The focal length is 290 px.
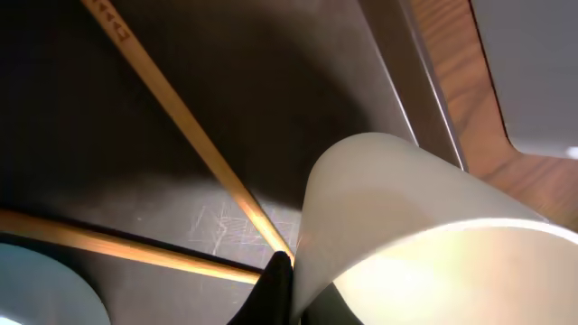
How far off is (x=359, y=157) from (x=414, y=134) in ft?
0.291

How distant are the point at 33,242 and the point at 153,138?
0.062m

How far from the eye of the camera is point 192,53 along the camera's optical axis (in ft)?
0.389

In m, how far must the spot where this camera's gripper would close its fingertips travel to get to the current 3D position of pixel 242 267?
0.061

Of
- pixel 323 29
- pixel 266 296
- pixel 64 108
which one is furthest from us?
pixel 323 29

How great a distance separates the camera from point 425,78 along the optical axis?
5.71 inches

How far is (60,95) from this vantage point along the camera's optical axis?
108mm

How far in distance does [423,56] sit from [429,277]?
101 millimetres

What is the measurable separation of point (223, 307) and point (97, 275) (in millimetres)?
60

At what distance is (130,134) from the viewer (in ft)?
0.388

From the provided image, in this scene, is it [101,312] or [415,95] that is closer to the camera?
[101,312]

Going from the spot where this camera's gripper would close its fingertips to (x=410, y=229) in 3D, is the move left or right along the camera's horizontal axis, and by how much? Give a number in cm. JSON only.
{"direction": "right", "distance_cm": 2.1}

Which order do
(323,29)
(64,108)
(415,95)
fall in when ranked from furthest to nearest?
(415,95) > (323,29) > (64,108)

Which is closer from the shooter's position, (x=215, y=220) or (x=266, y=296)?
(x=266, y=296)

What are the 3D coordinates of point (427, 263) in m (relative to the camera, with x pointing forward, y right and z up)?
(0.102, 0.048, -0.035)

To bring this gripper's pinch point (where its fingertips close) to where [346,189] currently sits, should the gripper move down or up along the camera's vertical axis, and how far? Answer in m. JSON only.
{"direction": "up", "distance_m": 0.027}

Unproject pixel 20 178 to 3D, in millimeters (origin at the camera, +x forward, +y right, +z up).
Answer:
(110, -103, -6)

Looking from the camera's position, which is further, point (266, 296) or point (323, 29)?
point (323, 29)

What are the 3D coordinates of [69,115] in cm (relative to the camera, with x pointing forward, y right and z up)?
(11.0, -8.4, 1.8)

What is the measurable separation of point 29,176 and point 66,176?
0.47 inches

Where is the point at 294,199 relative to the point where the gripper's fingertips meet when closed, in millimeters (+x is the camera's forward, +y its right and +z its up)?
(53, 3, 16)

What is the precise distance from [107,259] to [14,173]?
0.048 meters

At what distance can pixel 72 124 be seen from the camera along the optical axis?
0.365 feet

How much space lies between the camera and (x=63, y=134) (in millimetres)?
111

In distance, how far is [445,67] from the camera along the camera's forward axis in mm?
162

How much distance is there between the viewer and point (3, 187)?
0.357ft

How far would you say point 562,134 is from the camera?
161mm
